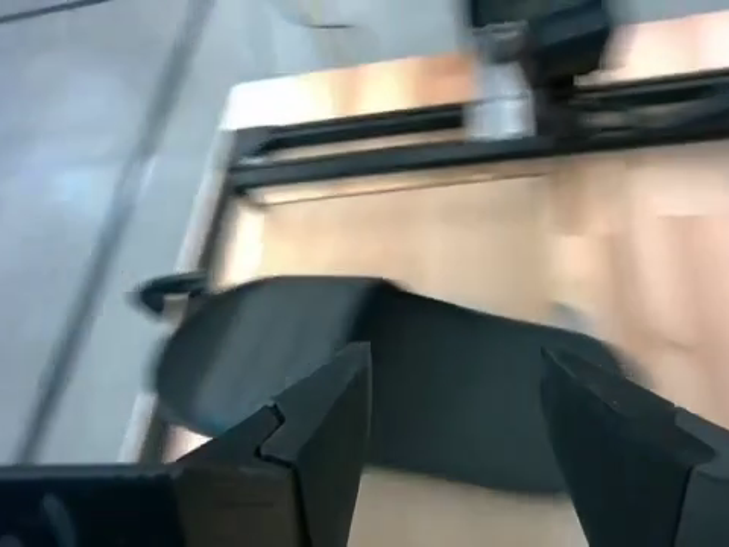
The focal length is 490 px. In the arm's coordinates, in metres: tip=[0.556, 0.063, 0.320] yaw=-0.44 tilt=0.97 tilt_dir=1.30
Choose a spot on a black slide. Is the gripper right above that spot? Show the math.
Black slide: pixel (459, 363)
Spot straight below the gripper: (511, 495)
Gap right in the picture ≈ -0.020 m
Gap up in the picture ≈ 0.064 m
Picture right, in the arm's axes = (cos(yaw), sin(yaw)) = (cos(-0.44), sin(-0.44)) = (0.905, -0.426)
Picture up, in the arm's axes = (-sin(yaw), cos(yaw)) = (0.426, 0.905)
Move = gap right × picture right + gap up × picture up = -0.020 × (0.905, -0.426) + 0.064 × (0.426, 0.905) = (0.009, 0.066) m
New position = tip + move = (0.556, 0.063) + (0.009, 0.066) = (0.565, 0.129) m
Length of the move = √(0.009² + 0.066²) = 0.067 m
Lined up (within 0.02 m)? 0.067 ≥ 0.02, so no
